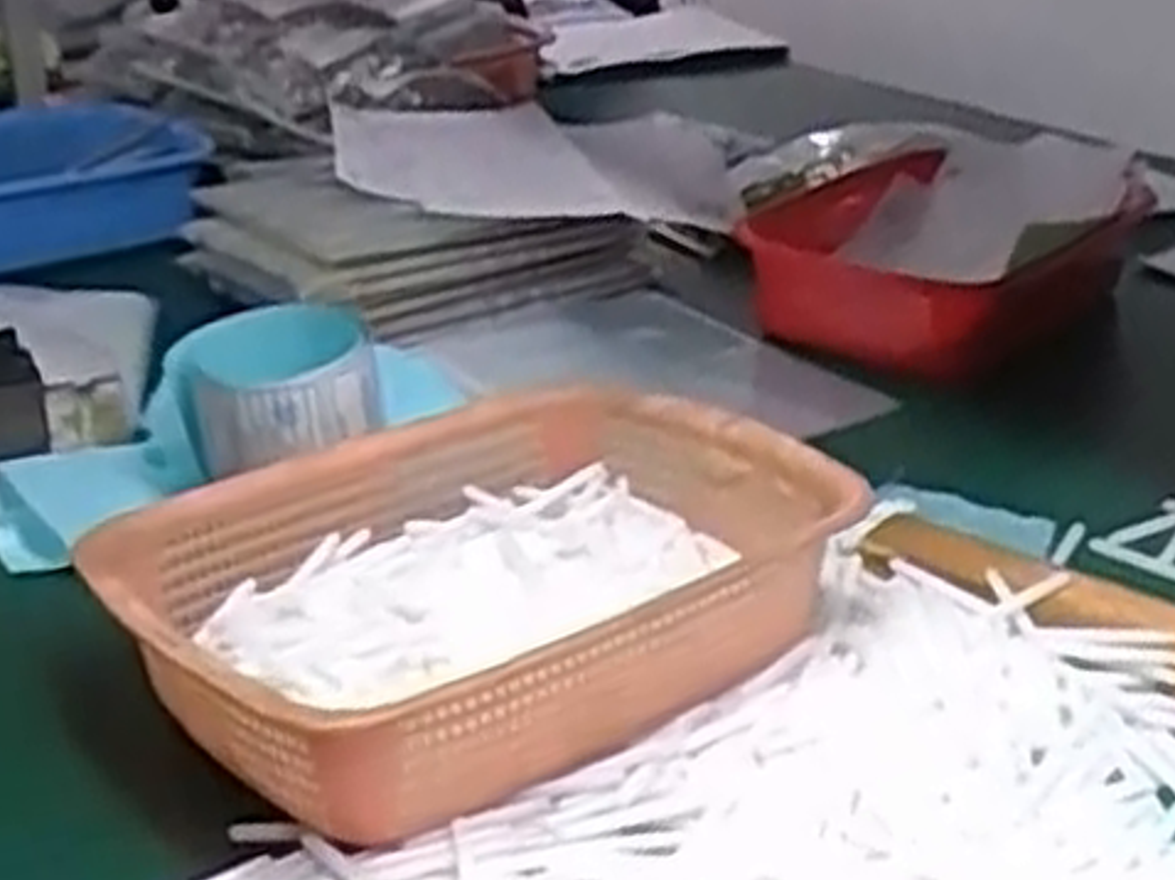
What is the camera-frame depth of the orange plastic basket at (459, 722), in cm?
71.8
